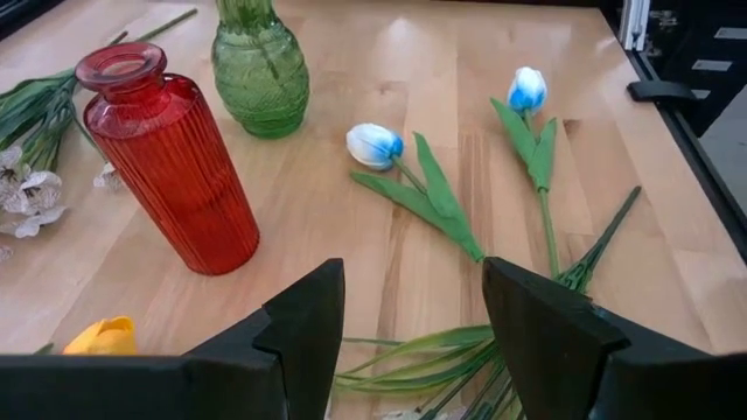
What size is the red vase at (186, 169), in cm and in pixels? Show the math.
True span: about 13.8 cm
Opposite edges: (98, 49), (251, 257)
Span in pixels = sqrt((251 - 98)^2 + (257 - 49)^2) = 258 px
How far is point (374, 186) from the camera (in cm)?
28.7
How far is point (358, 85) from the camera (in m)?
0.383
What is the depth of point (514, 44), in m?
0.435
